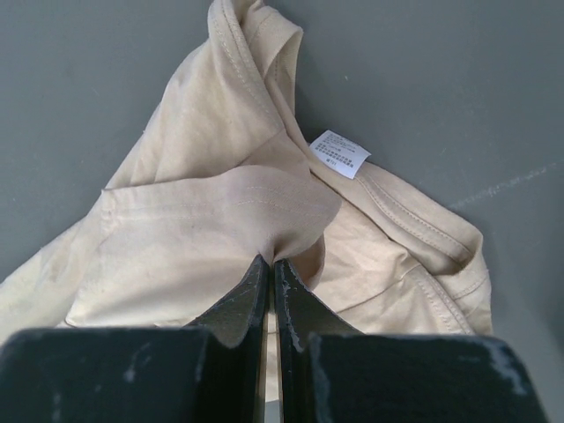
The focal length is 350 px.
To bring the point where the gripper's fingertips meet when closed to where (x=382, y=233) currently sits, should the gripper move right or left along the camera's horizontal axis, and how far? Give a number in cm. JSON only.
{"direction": "right", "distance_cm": 6.6}

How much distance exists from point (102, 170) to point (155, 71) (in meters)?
0.092

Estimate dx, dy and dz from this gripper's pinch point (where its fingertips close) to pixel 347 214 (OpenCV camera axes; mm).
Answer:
(44, -20, 63)

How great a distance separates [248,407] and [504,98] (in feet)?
0.650

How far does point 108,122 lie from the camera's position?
25.9 cm

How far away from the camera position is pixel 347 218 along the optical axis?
212mm

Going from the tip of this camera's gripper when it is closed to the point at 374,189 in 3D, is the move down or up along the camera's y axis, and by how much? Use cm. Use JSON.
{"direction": "up", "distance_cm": 3.5}

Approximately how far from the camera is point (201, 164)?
20.0cm

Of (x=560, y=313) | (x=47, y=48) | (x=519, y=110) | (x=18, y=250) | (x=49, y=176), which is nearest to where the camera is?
(x=519, y=110)

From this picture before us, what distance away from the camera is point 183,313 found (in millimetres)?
196

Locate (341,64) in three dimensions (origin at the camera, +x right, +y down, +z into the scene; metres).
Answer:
(0.035, -0.087, 0.201)

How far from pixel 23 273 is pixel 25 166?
4.17 inches

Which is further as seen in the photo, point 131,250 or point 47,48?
point 47,48

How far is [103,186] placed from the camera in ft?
0.911

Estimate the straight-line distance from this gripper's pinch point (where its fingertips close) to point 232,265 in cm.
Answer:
3.4

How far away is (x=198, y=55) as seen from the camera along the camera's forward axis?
7.48 inches

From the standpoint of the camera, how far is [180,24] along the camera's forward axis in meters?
0.222

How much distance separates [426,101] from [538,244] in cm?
10.5

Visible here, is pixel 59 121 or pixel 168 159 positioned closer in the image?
pixel 168 159

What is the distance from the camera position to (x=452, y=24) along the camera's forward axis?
17.9 cm

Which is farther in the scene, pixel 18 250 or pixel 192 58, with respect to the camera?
pixel 18 250

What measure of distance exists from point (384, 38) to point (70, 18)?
22.0cm

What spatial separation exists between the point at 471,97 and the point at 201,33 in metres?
0.167

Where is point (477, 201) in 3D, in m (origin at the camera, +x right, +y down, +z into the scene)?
(0.114, -0.008, 0.200)

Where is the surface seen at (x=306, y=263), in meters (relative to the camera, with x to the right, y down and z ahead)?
(0.012, 0.023, 0.164)

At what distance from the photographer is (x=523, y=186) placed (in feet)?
0.626

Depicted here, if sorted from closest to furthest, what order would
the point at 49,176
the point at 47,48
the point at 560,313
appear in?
the point at 560,313
the point at 47,48
the point at 49,176
